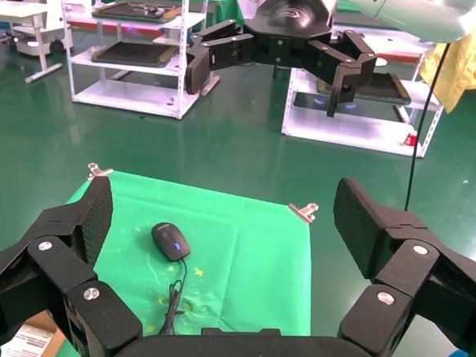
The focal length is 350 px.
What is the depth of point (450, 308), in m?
0.097
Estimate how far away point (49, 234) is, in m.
0.112
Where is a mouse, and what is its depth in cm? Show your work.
Location: (169, 238)
Opposite edges: (159, 223), (180, 258)
Size in pixels = √((180 - 159)² + (258 - 223)²) = 41 px
Actual size ≈ 8.8 cm
Depth = focal length · actual size / size in pixels = 350 · 8.8 / 41 = 75.1 cm
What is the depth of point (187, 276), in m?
0.689
